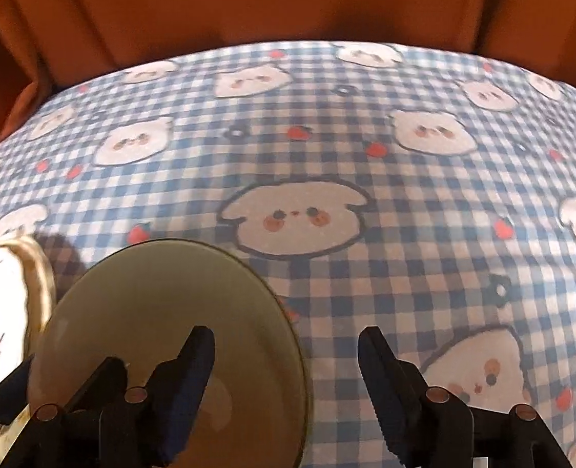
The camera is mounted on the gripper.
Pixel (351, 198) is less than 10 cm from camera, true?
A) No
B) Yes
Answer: A)
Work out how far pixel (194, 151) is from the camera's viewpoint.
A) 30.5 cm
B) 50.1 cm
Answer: A)
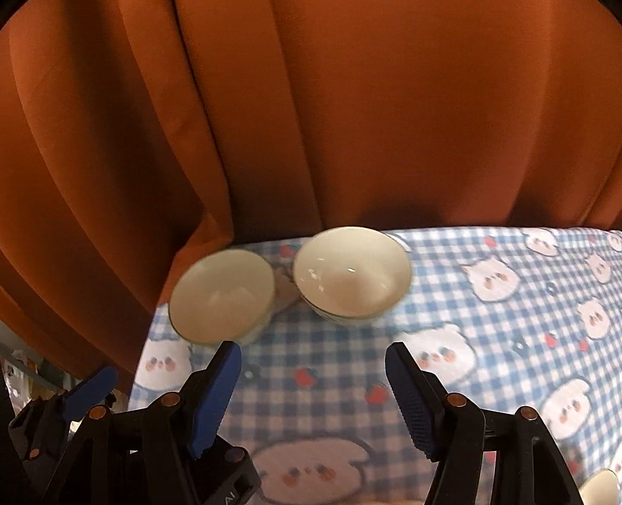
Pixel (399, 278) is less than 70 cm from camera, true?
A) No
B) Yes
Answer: B)
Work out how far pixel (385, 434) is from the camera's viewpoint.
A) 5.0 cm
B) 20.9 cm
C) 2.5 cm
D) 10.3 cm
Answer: B)
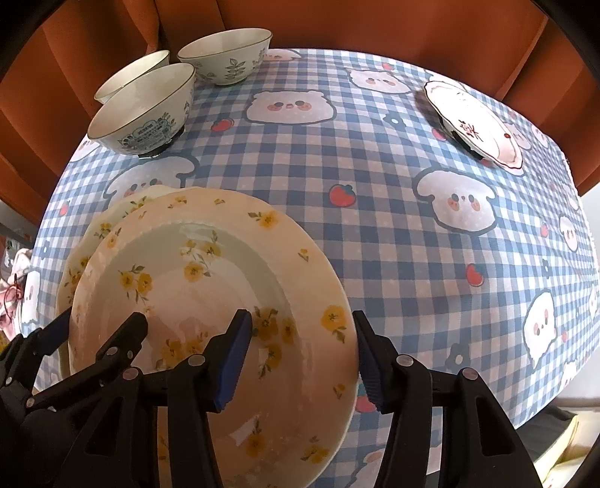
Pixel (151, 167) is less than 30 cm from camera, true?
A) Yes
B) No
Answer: A)
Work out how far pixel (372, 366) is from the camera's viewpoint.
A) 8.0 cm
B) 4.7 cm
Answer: A)
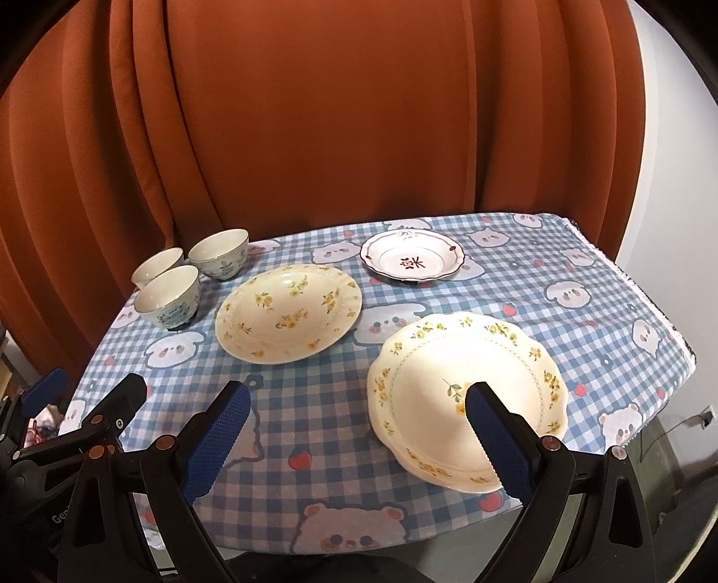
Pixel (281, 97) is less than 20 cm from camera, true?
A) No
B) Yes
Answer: A)
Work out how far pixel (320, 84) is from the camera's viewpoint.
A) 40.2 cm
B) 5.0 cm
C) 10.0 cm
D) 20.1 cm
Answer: A)
